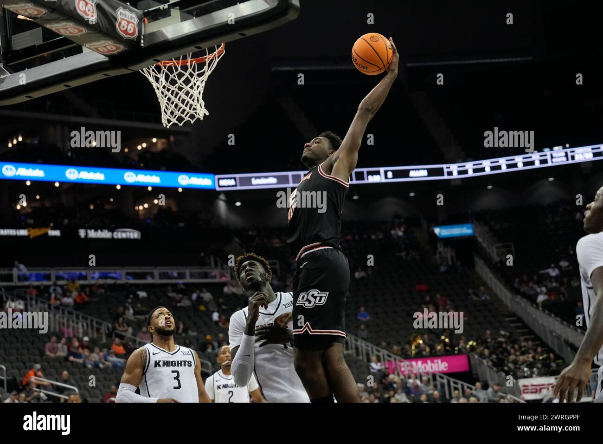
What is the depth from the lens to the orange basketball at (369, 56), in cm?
458.2
